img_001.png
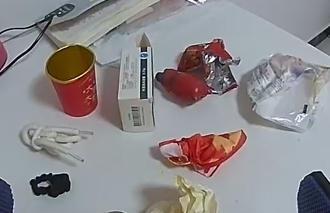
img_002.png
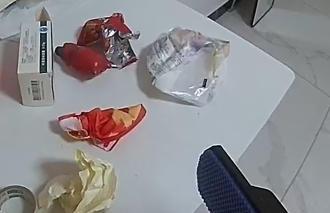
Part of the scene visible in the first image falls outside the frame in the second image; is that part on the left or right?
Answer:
Left
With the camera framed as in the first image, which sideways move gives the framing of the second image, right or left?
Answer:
Right
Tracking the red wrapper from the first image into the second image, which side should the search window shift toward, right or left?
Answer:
Left
